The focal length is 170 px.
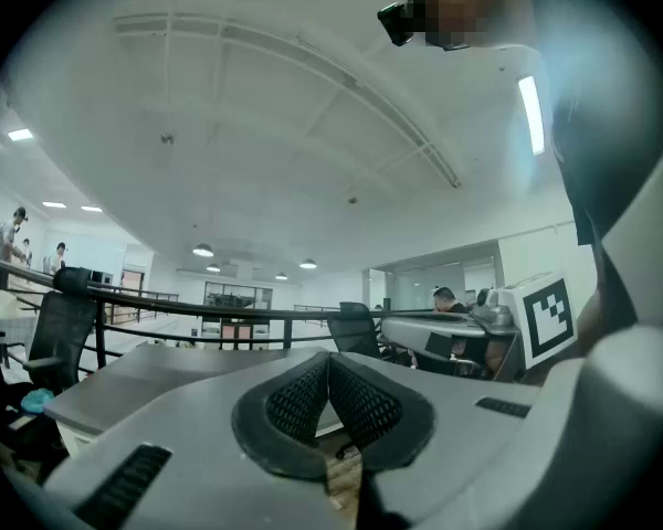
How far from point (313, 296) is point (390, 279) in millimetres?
2841

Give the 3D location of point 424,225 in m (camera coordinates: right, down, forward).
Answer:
(2.120, -0.902, 3.486)

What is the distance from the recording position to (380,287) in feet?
17.874

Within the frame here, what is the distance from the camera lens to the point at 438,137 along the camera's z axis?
1.875m

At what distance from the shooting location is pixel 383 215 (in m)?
4.262

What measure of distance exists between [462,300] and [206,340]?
18.338 ft

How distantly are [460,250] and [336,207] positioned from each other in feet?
10.294

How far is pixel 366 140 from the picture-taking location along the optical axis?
7.769 feet

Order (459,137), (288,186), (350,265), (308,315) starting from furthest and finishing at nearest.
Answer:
1. (350,265)
2. (288,186)
3. (459,137)
4. (308,315)

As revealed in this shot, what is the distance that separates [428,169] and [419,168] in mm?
184

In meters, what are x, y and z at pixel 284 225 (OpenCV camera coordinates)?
(-1.451, -1.226, 4.998)

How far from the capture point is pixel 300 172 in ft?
10.128

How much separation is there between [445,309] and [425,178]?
2.858 metres

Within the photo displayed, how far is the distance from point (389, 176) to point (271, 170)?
2373 millimetres

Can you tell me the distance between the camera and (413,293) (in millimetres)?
5173

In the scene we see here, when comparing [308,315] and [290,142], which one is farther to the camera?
[290,142]

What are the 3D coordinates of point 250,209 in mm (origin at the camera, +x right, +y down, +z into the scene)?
(-2176, -1520, 4114)

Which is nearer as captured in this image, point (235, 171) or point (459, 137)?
point (459, 137)

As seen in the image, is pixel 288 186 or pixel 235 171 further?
pixel 288 186

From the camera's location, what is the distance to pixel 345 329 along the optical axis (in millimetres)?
1350

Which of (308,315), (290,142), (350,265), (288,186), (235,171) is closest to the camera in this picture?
(308,315)

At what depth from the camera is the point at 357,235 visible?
493.3cm

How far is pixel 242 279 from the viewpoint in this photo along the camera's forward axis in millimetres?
5853
